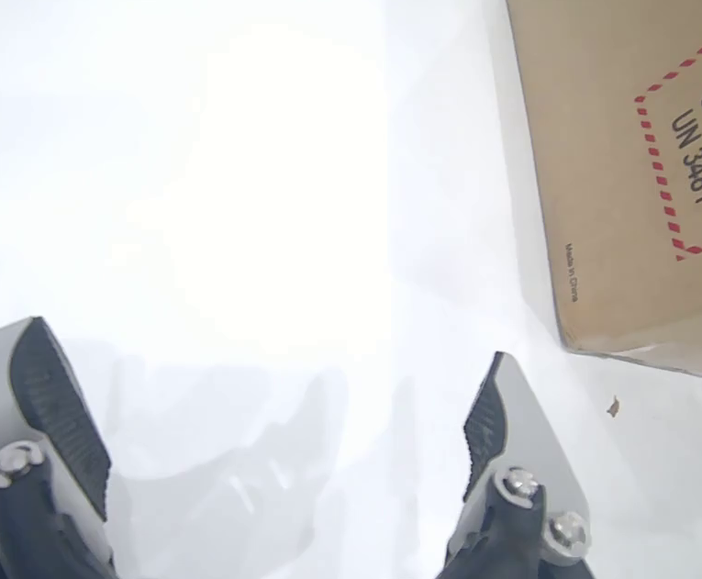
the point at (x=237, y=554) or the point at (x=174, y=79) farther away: the point at (x=174, y=79)
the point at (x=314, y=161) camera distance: 0.231 m
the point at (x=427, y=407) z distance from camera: 0.206 m
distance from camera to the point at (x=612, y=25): 0.270 m
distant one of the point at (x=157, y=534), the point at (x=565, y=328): the point at (x=565, y=328)
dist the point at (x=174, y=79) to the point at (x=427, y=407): 0.200 m
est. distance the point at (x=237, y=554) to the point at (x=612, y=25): 0.328 m
